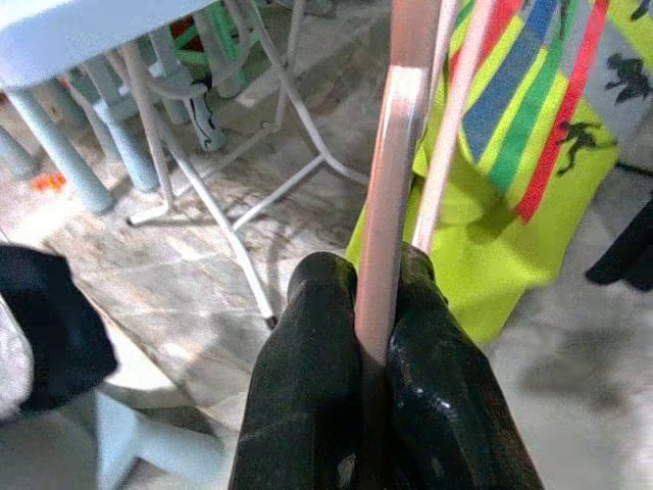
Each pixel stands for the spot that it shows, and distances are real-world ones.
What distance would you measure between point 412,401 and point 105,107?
4.034ft

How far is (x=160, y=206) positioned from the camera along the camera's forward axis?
3.567 ft

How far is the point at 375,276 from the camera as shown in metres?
0.06

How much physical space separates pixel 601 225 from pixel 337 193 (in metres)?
0.65

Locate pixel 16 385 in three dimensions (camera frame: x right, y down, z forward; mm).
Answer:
(-247, 112, 326)

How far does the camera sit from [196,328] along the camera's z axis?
931 millimetres

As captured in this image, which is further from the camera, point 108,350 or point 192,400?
point 192,400

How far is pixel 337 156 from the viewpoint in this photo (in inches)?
48.07

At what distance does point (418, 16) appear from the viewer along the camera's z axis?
2.40 inches

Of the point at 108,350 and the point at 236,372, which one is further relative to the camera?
the point at 236,372

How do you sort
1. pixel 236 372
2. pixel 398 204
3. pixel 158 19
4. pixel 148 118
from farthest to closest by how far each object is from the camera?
pixel 236 372, pixel 148 118, pixel 158 19, pixel 398 204

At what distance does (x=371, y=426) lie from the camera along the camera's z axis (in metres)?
0.07

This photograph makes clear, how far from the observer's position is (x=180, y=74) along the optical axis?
1.10 m

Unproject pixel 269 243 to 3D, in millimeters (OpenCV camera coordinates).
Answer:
(-154, -1, 1055)

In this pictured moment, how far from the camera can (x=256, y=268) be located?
101.1cm

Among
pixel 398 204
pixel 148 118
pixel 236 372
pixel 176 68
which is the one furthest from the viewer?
pixel 176 68

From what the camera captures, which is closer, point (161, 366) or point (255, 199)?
point (161, 366)

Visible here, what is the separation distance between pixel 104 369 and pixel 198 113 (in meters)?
0.95

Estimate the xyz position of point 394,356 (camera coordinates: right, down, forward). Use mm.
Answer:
(10, 17, 62)

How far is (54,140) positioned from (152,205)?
27.8cm

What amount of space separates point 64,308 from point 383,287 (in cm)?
45.6

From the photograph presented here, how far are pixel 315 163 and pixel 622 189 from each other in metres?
0.76

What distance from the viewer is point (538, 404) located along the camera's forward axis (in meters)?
0.77
